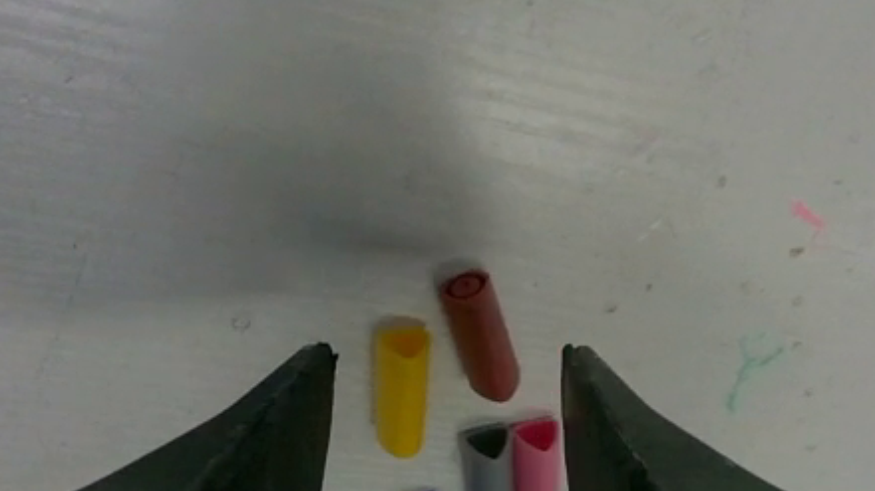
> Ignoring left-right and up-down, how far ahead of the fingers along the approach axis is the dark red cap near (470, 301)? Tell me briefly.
About 23 millimeters along the axis.
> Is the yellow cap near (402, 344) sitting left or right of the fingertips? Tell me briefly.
Should be left.
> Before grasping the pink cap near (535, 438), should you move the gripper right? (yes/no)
Yes
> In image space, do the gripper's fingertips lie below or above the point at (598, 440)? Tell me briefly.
In the photo, the gripper's fingertips are above the point at (598, 440).
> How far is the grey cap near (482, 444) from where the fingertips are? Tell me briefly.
54 millimeters.
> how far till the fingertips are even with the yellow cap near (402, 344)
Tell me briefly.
17 millimeters more.
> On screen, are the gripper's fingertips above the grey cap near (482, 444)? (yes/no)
Yes.
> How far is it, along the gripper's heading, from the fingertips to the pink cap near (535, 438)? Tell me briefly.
Roughly 13 millimeters ahead of the tips.
